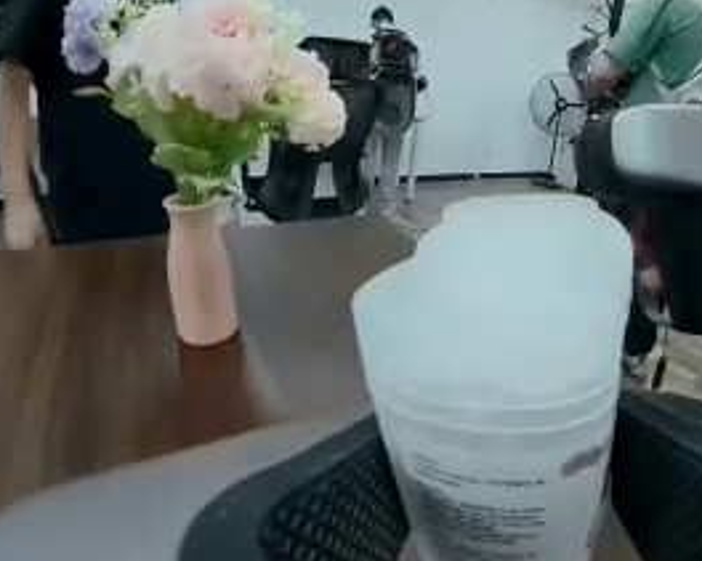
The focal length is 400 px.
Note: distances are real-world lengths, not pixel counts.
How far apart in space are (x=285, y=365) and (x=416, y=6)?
3611mm

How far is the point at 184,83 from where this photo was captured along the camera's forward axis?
0.23m

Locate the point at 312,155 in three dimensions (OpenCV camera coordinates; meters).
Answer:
(-0.170, -0.494, 1.625)

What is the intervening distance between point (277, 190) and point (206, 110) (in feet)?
4.74

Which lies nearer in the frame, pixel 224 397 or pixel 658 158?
pixel 658 158

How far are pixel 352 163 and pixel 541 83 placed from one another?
3.39m

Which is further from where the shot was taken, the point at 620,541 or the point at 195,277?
the point at 195,277

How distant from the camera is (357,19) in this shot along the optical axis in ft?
9.49

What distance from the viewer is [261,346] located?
392mm

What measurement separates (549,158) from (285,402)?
4.97 m

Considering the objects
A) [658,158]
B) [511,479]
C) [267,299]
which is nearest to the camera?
[511,479]

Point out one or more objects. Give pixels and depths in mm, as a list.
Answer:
- container (498, 378): 58 mm

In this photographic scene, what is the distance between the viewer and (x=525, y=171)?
430.1 centimetres

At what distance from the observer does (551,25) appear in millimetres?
3564

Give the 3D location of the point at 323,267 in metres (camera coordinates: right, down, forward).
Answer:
(-0.036, -0.017, 0.540)

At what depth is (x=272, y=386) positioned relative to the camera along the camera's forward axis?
0.34 m

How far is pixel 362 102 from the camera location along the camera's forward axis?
154.7cm

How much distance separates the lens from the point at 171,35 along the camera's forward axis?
0.23 meters
